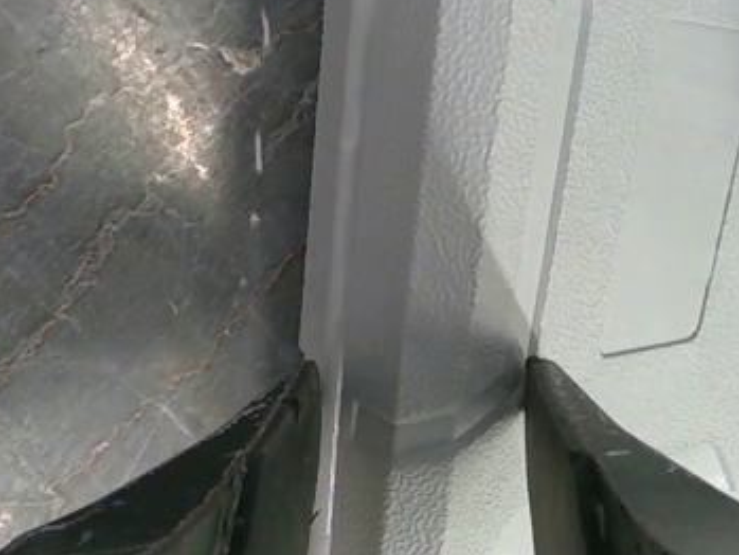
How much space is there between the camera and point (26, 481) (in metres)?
0.16

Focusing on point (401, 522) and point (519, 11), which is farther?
point (401, 522)

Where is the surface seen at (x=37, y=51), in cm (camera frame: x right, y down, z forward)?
(-5.3, -3.6, 13.5)

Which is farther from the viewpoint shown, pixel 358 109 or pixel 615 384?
pixel 615 384

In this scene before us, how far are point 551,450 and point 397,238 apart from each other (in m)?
0.05

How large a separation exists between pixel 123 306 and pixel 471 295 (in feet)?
0.21

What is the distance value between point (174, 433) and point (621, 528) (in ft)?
0.37

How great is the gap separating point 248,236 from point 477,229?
2.01 inches

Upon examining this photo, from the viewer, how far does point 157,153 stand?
0.15 metres

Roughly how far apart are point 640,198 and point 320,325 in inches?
2.51

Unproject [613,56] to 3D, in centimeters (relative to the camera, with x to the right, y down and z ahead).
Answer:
(4.1, -3.7, 13.7)

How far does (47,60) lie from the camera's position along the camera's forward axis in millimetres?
136

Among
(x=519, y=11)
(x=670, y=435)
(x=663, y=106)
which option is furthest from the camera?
(x=670, y=435)

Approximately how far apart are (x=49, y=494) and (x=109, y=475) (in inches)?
0.43

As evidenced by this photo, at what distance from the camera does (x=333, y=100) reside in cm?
14.1

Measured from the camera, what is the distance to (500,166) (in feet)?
0.43

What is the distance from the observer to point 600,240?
14.9cm

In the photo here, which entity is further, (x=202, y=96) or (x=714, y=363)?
(x=714, y=363)

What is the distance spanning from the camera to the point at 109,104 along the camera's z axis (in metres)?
0.14

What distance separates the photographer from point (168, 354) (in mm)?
163

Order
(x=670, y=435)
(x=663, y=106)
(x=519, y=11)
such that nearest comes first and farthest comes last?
1. (x=519, y=11)
2. (x=663, y=106)
3. (x=670, y=435)

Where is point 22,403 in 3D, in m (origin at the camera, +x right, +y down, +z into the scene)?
(-0.061, 0.022, 0.151)

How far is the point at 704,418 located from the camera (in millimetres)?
187
